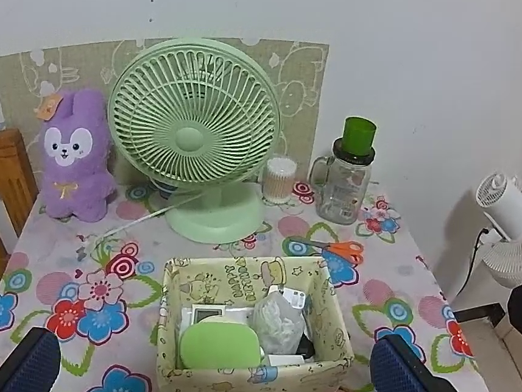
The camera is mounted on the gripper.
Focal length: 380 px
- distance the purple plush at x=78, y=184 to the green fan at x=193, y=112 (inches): 11.2
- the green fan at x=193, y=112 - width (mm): 213
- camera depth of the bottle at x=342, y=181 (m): 0.596
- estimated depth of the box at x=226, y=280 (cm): 46.4
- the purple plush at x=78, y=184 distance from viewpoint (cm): 60.2
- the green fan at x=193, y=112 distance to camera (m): 0.414
